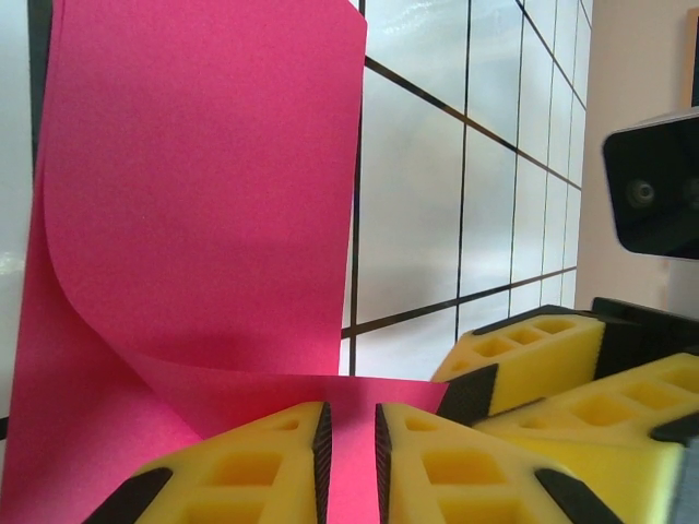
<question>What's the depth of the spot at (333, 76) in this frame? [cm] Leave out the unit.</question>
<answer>14</answer>
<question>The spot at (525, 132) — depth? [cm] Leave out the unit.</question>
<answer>33</answer>
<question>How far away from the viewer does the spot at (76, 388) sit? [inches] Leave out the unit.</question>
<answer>3</answer>
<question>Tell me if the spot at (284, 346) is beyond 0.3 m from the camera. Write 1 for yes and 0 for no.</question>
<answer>0</answer>
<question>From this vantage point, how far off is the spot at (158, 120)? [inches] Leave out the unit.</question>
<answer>4</answer>
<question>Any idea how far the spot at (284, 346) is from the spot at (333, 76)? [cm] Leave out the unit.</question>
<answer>9</answer>
